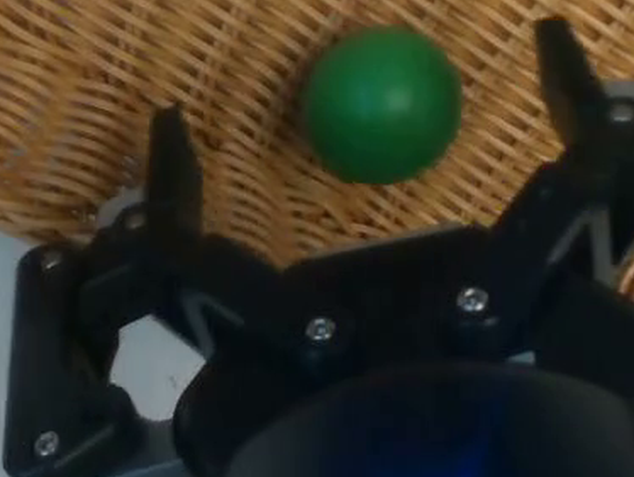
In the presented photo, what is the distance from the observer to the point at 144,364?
35.9 centimetres

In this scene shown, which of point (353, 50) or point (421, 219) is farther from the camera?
point (421, 219)

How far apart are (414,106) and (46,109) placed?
10.4 cm

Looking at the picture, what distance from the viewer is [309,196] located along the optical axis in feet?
1.08

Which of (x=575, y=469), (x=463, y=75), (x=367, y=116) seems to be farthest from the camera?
(x=463, y=75)

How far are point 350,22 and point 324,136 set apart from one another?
36mm

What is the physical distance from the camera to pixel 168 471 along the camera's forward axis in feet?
0.50

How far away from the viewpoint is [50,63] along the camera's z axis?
11.63 inches

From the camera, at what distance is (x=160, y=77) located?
305 mm

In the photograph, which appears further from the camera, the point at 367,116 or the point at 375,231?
the point at 375,231

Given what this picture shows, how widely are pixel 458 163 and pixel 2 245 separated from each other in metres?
0.15

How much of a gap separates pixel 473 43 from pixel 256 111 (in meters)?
0.07

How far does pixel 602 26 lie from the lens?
31.6 centimetres

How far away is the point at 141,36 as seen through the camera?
0.30m

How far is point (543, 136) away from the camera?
1.078ft

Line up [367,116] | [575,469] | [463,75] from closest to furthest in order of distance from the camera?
[575,469]
[367,116]
[463,75]

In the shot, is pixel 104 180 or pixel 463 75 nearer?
pixel 104 180

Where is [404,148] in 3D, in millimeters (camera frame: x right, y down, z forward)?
(24, -25, 291)

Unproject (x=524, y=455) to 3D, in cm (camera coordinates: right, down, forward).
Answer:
(2.2, 2.3, 11.3)

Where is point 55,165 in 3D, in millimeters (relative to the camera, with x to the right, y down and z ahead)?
(-73, -20, 282)

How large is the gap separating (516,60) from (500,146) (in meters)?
0.03

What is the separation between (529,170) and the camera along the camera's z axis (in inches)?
13.09

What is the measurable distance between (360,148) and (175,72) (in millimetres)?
61
